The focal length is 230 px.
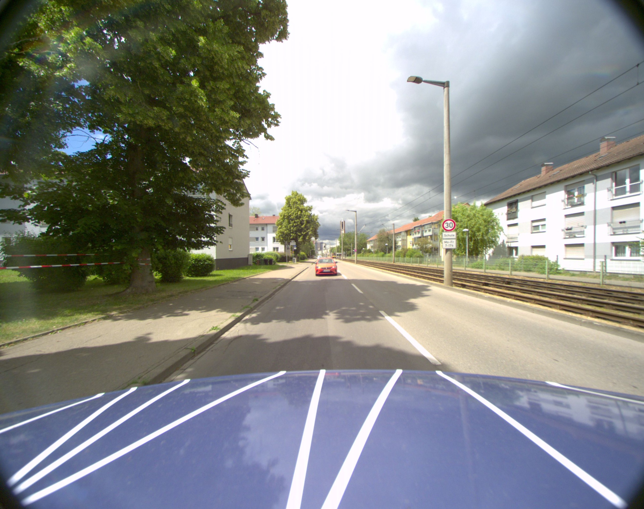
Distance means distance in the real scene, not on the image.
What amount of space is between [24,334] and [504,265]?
26488 millimetres

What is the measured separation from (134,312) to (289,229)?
4399cm

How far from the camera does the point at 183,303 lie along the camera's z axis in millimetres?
7641

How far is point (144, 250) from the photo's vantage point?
7.63m

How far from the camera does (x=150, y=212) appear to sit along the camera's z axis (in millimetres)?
7796

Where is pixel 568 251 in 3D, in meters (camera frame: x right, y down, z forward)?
(22.95, -0.52, 21.20)

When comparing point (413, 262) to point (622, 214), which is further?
point (413, 262)

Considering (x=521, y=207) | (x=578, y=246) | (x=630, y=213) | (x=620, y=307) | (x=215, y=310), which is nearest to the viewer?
(x=215, y=310)

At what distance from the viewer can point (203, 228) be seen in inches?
329

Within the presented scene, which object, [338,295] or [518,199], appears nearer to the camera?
[338,295]

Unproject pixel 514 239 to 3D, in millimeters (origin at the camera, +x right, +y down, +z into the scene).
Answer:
(23043, -2081, 27243)

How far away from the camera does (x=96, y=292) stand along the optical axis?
9.91 m

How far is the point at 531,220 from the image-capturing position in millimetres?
24764

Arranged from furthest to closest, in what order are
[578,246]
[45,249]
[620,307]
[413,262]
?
[413,262] → [578,246] → [45,249] → [620,307]

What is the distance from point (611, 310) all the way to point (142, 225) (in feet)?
47.2

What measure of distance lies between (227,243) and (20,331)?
19643mm

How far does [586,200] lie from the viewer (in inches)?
765

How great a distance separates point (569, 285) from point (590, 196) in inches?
555

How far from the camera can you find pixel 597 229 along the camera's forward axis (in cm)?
1873

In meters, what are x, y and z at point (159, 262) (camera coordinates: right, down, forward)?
(-8.61, 0.28, 11.93)

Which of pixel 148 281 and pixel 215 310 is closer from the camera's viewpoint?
pixel 215 310

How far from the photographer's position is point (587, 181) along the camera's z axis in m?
19.4

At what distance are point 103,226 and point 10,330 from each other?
308cm
